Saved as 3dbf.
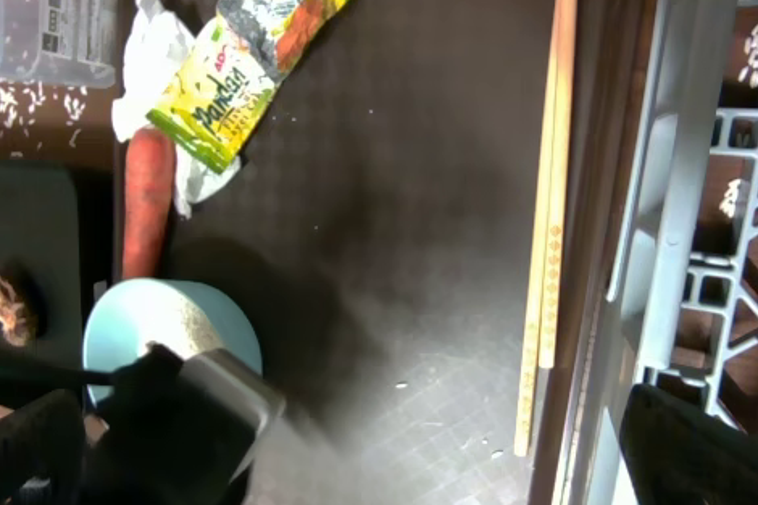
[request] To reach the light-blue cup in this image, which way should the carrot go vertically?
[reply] Down
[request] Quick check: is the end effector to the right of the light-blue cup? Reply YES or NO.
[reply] YES
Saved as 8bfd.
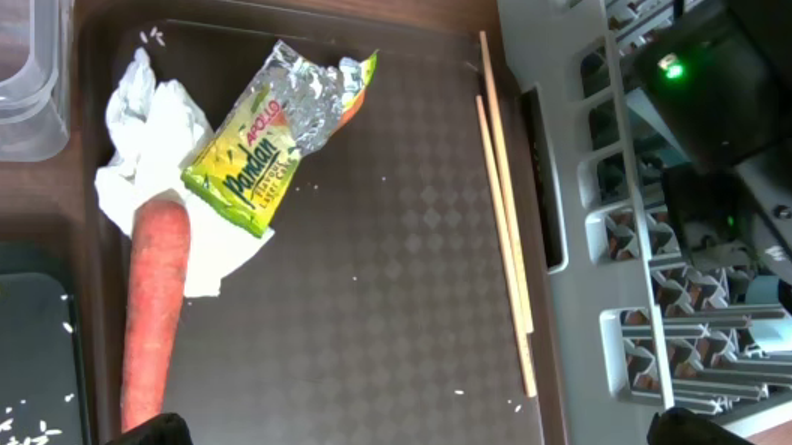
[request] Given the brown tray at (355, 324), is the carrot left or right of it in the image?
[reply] Left
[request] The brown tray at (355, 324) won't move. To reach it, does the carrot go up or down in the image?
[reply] Down
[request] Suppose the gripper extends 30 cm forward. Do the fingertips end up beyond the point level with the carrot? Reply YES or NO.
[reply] YES
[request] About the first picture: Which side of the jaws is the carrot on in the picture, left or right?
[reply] Left
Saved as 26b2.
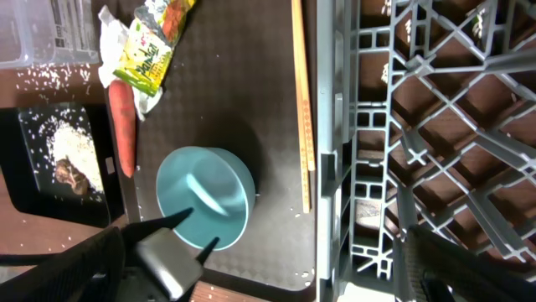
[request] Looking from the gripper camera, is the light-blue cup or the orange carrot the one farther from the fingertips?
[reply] The orange carrot
